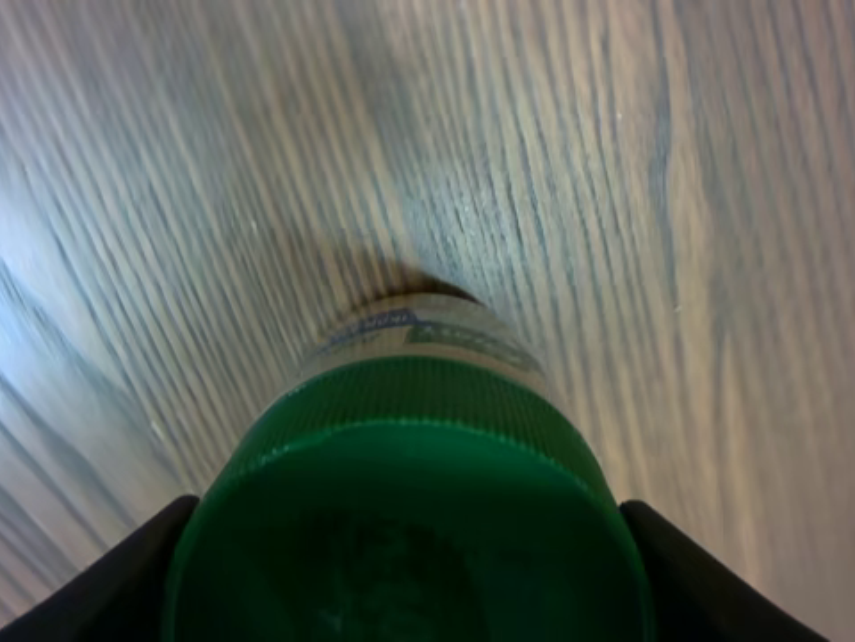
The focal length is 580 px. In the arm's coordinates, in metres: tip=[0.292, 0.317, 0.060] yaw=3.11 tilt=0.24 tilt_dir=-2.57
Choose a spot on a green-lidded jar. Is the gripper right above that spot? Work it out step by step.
Green-lidded jar: pixel (405, 518)
Spot straight below the gripper: (425, 531)
Error right in the image ≈ -0.007 m
Error up in the image ≈ 0.017 m
Image right, in the arm's axes = (cos(yaw), sin(yaw)) = (cos(3.11), sin(3.11)) = (-1.000, 0.032)
Image up, in the arm's axes = (-sin(yaw), cos(yaw)) = (-0.032, -1.000)
Move = error right × image right + error up × image up = -0.007 × (-1.000, 0.032) + 0.017 × (-0.032, -1.000) = (0.006, -0.017) m
New position = tip + move = (0.292, 0.317) + (0.006, -0.017) = (0.298, 0.300) m
Length of the move = √(0.006² + (-0.017)²) = 0.018 m
Lined up (within 0.02 m)? 0.018 < 0.02, so yes
